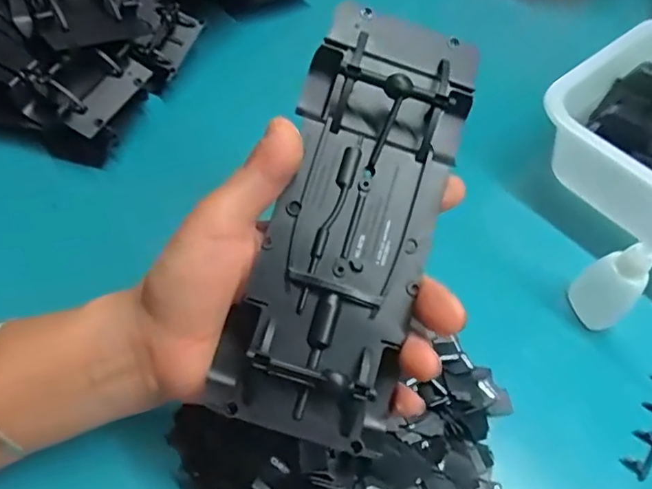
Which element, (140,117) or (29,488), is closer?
(29,488)

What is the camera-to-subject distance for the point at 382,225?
234 mm

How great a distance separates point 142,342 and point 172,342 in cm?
1.4

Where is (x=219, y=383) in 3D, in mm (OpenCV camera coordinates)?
(-45, 59, 225)

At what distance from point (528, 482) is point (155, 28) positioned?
1.320ft

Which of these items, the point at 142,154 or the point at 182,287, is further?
the point at 142,154

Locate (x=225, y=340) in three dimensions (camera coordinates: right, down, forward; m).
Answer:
(-0.043, 0.041, 0.229)

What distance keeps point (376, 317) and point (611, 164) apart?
0.238m

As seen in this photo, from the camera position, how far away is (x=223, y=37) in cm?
46.5

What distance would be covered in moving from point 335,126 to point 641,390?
9.59 inches

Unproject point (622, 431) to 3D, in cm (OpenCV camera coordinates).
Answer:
(16.7, 10.6, 31.0)

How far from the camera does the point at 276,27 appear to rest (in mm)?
502

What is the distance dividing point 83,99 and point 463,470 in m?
0.334

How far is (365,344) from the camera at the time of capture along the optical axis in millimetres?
221

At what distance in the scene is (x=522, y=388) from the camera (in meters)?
0.320

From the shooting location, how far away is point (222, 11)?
0.457 meters

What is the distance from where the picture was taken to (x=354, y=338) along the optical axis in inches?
8.72

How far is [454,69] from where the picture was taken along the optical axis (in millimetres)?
257

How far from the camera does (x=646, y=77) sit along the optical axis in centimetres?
42.0

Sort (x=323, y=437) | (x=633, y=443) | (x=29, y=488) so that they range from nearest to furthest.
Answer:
(x=323, y=437) < (x=29, y=488) < (x=633, y=443)

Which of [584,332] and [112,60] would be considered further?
[112,60]

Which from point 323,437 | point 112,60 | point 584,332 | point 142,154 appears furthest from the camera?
point 142,154

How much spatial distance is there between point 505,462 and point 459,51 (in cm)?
21.4
